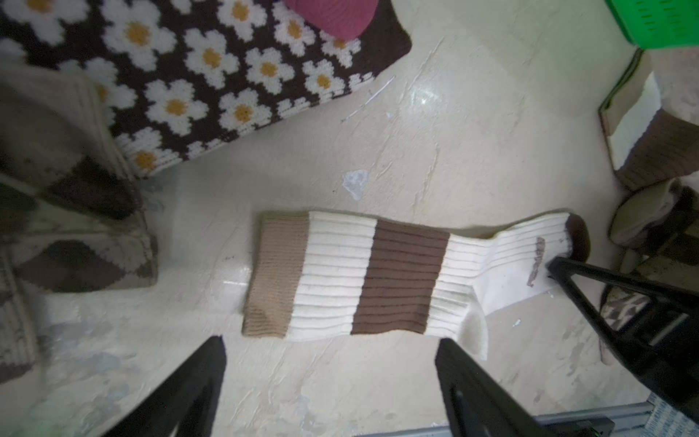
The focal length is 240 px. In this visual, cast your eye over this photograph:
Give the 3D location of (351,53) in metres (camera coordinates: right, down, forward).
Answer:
(0.007, -0.072, 0.117)

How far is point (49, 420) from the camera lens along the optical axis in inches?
4.50

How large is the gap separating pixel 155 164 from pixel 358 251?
0.110 m

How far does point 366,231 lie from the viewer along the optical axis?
0.152m

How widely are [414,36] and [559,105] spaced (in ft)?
0.464

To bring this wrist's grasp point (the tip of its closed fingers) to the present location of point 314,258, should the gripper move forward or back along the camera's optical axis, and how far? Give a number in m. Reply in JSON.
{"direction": "forward", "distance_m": 0.049}

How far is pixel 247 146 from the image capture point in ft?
0.390

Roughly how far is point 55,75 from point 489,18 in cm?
20.9

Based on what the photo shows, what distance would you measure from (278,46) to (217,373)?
0.126 m

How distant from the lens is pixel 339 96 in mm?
119

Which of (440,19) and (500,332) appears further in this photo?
(500,332)

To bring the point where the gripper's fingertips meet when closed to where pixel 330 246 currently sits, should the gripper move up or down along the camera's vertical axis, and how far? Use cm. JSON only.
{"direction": "up", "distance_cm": 3.1}

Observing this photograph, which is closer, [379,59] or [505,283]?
[379,59]

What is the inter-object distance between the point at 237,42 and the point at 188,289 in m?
0.110

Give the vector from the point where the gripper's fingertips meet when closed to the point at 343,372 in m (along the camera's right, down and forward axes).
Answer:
(0.003, 0.054, 0.075)

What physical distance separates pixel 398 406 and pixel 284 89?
0.231 meters

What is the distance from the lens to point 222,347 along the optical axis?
9.3 cm

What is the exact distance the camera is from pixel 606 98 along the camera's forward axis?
208 millimetres

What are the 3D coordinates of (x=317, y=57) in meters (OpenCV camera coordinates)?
(-0.010, -0.067, 0.113)

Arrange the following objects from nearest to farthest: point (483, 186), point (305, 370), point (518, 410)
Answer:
point (518, 410) < point (305, 370) < point (483, 186)

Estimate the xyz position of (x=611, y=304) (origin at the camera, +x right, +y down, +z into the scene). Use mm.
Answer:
(318, 101, 284)

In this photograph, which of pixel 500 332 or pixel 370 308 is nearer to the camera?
pixel 370 308

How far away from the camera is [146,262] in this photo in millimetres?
101

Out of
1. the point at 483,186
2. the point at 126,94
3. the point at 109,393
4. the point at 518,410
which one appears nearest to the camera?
the point at 518,410

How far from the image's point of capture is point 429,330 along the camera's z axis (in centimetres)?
18.9

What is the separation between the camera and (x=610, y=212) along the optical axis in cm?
25.2

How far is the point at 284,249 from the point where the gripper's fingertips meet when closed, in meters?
0.060
